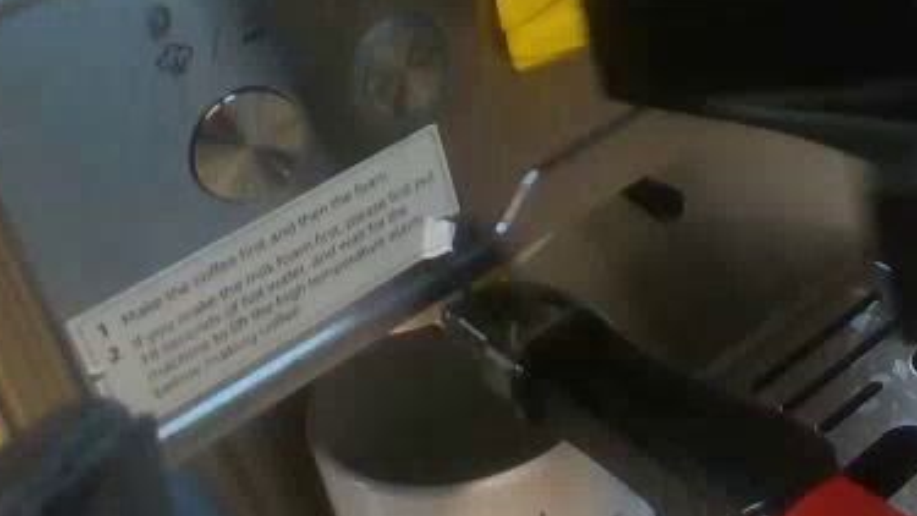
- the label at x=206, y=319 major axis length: 6.8cm.
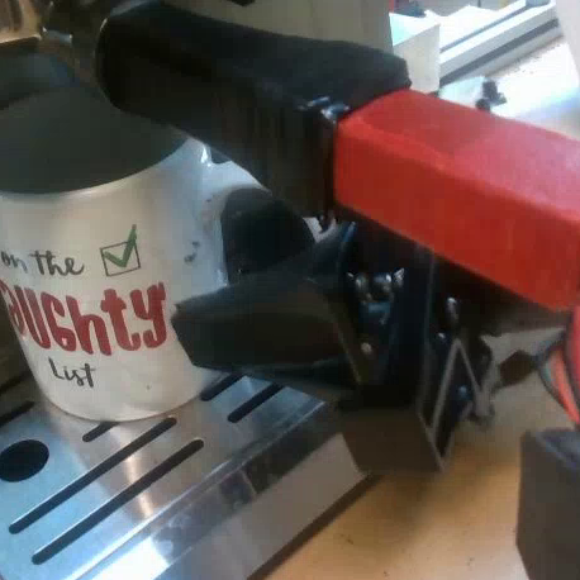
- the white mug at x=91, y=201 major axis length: 11.3cm.
